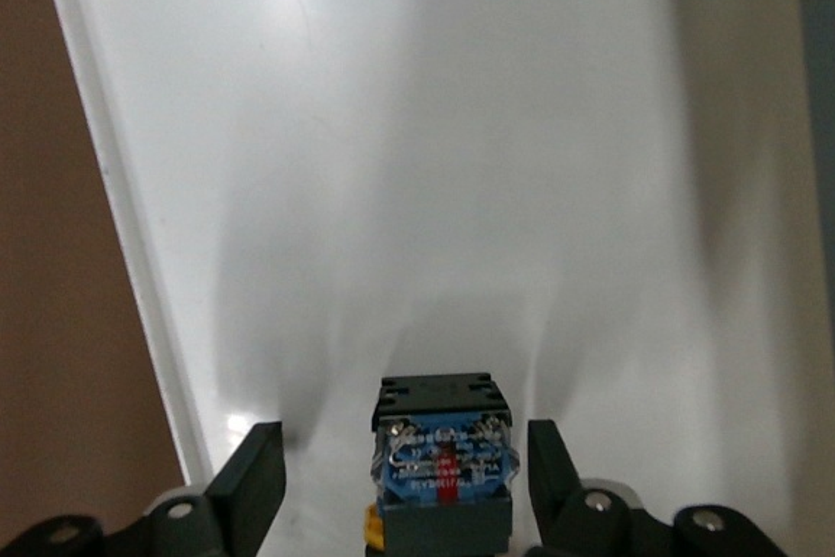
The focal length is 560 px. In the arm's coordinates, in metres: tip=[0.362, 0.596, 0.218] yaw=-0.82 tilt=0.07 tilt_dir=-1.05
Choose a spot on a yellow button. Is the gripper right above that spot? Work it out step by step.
Yellow button: pixel (374, 528)
Where the gripper would land: (405, 441)
Gap right in the picture ≈ -0.008 m
Gap up in the picture ≈ -0.007 m
Picture right, in the arm's axes = (cos(yaw), sin(yaw)) = (cos(-0.82), sin(-0.82)) = (0.682, -0.731)
Picture up, in the arm's axes = (-sin(yaw), cos(yaw)) = (0.731, 0.682)
Move = gap right × picture right + gap up × picture up = -0.008 × (0.682, -0.731) + (-0.007) × (0.731, 0.682) = (-0.011, 0.001) m
New position = tip + move = (0.362, 0.596) + (-0.011, 0.001) = (0.351, 0.597) m
Length of the move = √((-0.011)² + 0.001²) = 0.011 m
Lined up (within 0.02 m)? 0.011 < 0.02, so yes
